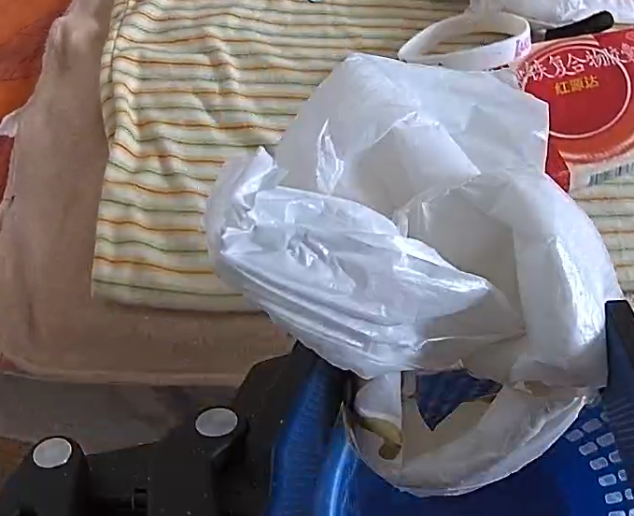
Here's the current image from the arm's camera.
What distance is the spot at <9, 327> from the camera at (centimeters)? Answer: 22.9 centimeters
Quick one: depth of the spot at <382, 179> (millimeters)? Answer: 124 millimeters
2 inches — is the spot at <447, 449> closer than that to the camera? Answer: No
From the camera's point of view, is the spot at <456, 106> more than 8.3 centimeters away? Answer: Yes
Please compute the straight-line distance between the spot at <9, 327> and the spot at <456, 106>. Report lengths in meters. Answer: 0.207 meters
